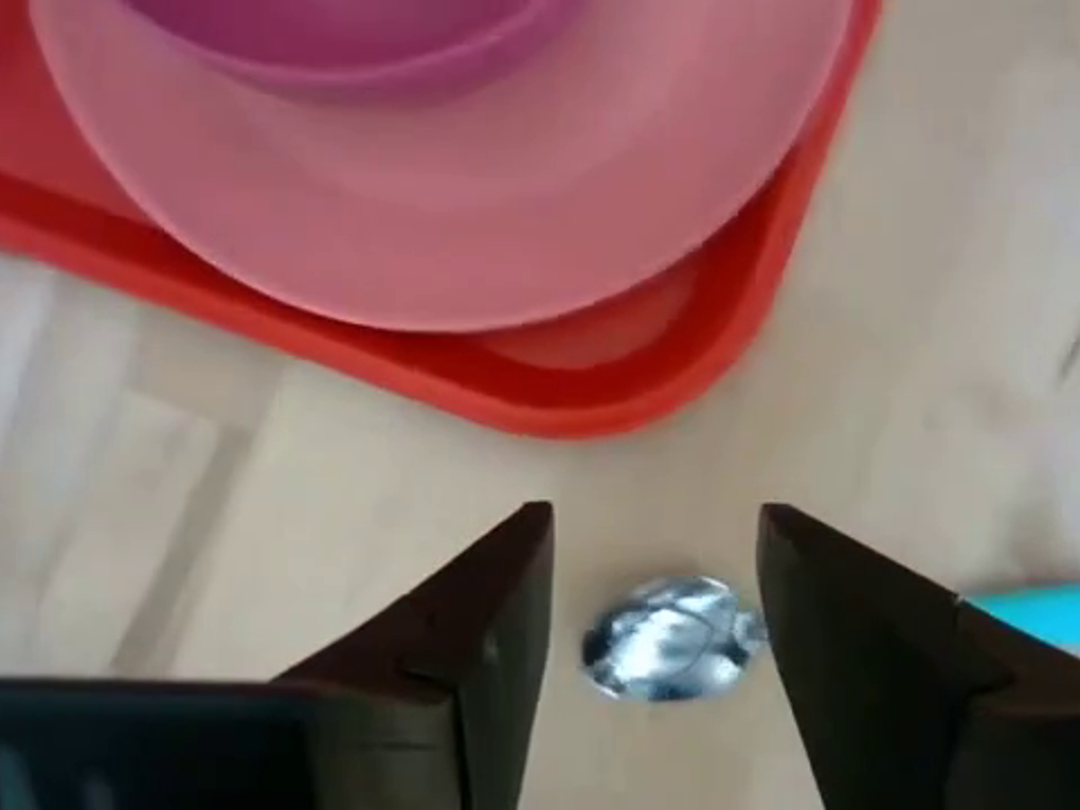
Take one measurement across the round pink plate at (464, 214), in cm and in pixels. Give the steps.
Actual span ≈ 20.1 cm
Opposite edges: (109, 165), (775, 165)
Span in the image = 775 - 109 = 666 px
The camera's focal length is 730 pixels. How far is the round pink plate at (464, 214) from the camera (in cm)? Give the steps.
Depth = focal length × actual span / span in the image = 730 × 20.1 / 666 = 22.0 cm
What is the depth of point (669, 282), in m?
0.235
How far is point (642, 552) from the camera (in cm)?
23.7
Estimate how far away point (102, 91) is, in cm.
23.1
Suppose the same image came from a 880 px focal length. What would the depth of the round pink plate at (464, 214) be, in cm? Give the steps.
Depth = focal length × actual span / span in the image = 880 × 20.1 / 666 = 26.6 cm
